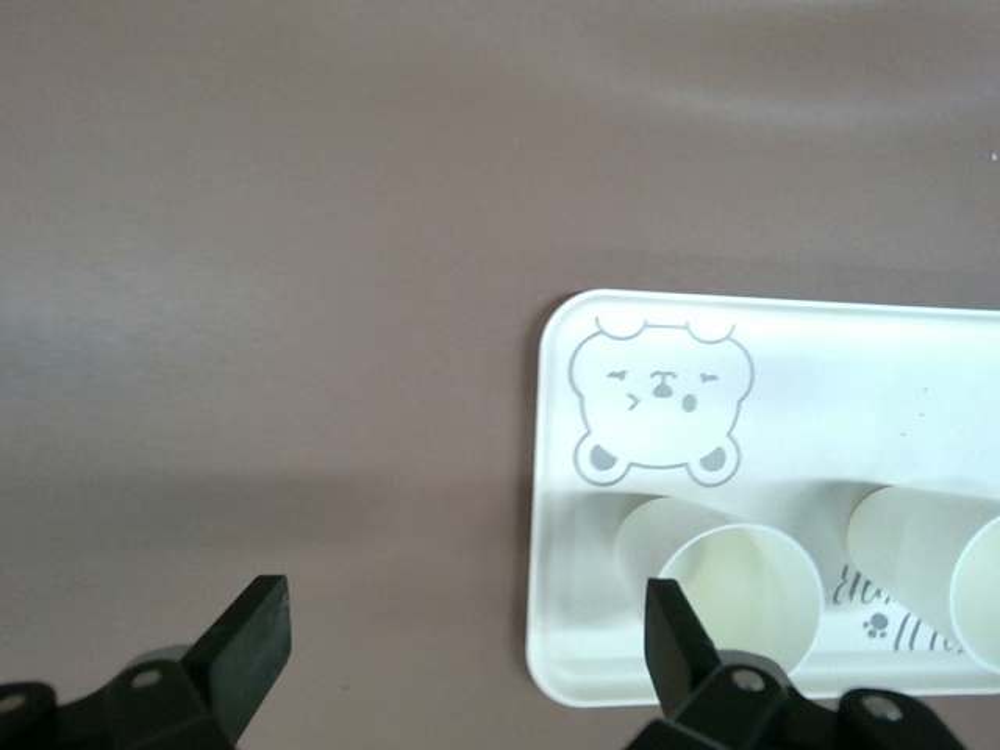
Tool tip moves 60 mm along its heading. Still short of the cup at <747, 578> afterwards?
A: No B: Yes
B
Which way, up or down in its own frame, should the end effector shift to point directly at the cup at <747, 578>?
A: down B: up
A
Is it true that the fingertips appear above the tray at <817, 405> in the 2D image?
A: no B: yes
A
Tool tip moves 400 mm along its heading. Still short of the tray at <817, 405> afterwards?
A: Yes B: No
B
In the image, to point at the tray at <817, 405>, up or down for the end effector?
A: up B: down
A
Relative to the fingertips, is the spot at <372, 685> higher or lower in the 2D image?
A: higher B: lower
B
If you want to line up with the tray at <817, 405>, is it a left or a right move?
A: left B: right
B
